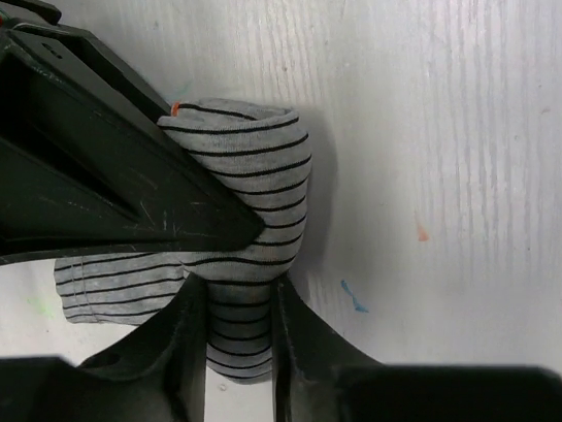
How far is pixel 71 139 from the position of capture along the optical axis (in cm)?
10.7

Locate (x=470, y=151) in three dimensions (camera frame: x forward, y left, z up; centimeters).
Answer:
(13.3, -6.2, 2.0)

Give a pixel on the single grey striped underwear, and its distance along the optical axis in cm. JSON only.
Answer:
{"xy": [246, 179], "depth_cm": 11.6}

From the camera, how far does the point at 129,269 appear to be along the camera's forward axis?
15.0cm

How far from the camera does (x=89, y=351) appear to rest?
200 mm

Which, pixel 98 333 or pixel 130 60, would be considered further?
pixel 98 333

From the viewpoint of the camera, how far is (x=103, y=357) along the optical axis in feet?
0.232

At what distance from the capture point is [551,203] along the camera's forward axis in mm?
132

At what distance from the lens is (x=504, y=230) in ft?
0.452

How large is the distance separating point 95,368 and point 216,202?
5.9 centimetres

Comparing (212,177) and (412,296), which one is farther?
(412,296)

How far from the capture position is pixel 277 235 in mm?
124

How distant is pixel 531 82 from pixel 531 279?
0.066 meters

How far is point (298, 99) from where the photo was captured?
5.52 inches

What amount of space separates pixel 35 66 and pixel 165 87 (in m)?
0.057

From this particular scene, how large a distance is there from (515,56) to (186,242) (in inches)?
4.50

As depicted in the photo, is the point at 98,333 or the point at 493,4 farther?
the point at 98,333

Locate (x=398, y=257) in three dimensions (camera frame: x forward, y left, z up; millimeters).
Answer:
(149, -43, -17)
